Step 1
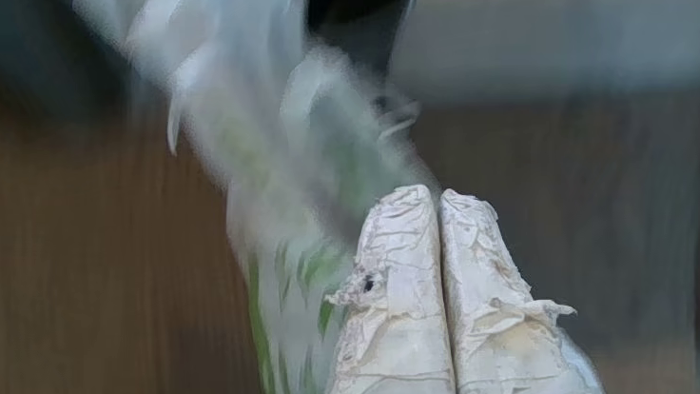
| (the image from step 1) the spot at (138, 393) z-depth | 26.8 inches |
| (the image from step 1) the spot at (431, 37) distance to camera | 33.4 inches |
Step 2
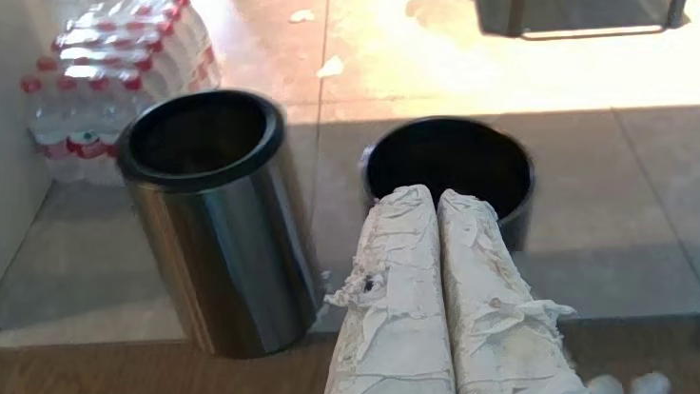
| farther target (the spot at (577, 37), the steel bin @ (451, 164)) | the spot at (577, 37) |
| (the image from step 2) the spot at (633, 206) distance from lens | 42.2 inches |
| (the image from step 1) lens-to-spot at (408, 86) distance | 32.5 inches |
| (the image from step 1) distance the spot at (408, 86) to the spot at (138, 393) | 19.7 inches |
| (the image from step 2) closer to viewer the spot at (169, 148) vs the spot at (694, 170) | the spot at (169, 148) |
